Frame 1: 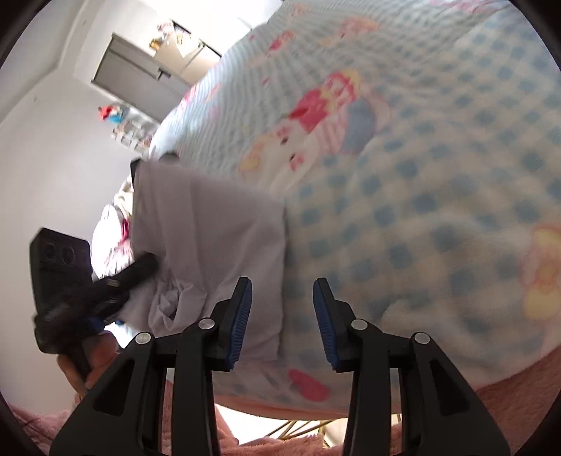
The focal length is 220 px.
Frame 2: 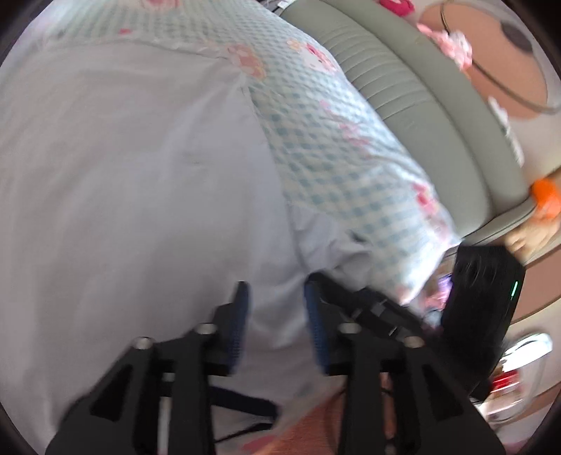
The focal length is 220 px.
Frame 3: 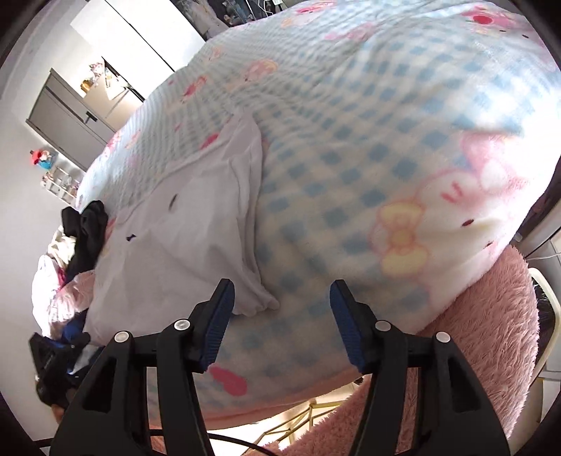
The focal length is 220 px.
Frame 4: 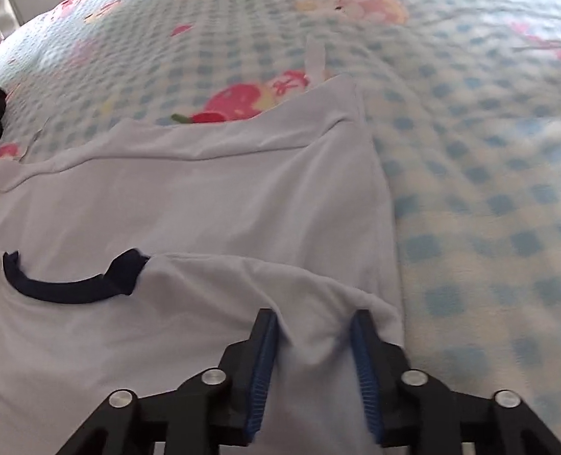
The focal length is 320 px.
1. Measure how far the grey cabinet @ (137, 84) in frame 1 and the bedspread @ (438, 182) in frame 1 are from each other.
134.3 inches.
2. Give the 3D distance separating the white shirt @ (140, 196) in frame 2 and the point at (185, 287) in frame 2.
2.7 inches.
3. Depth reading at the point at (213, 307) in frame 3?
3.6 inches.
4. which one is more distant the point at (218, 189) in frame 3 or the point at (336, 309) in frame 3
The point at (218, 189) in frame 3.
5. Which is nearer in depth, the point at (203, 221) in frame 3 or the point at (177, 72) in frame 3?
The point at (203, 221) in frame 3.
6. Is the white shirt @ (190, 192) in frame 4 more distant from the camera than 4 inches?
Yes.
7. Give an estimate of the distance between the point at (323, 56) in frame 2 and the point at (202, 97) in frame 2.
22.1 inches.
